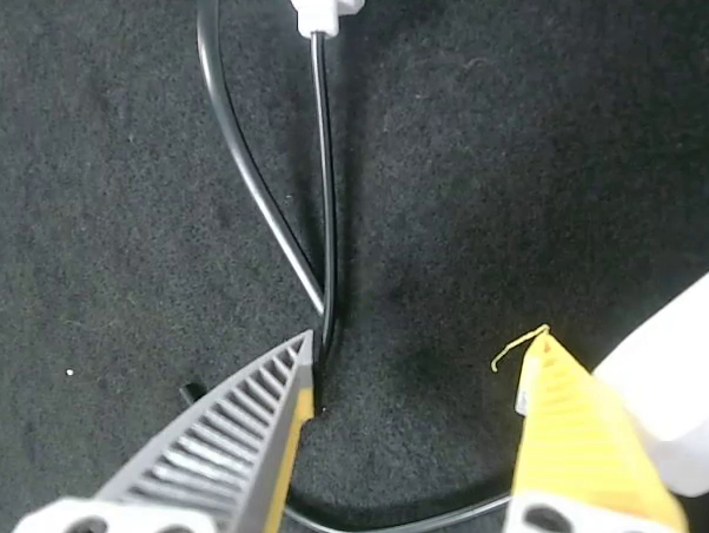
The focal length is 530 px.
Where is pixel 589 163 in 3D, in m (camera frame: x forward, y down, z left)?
(0.123, -0.024, -0.054)

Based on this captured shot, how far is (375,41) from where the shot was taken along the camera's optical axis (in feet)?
0.472

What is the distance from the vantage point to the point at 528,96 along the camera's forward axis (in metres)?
0.129

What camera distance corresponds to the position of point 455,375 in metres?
0.135

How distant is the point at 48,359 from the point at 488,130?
0.554ft

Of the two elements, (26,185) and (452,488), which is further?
(26,185)

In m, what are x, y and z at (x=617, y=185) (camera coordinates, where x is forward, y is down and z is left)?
(0.121, -0.018, -0.060)

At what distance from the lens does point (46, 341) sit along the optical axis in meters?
0.193

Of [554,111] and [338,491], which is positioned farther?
[338,491]

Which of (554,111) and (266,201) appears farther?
(266,201)

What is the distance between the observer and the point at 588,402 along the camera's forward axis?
0.101 m

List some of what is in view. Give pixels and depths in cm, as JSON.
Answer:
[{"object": "outlet block", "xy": [688, 390], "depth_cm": 9.1}]

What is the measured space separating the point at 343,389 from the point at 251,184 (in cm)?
6.4

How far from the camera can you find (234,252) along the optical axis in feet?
0.529

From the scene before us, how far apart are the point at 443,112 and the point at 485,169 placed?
0.061 ft

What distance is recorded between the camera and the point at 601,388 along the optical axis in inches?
4.13

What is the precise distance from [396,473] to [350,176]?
81mm

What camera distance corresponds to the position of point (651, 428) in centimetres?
9.6
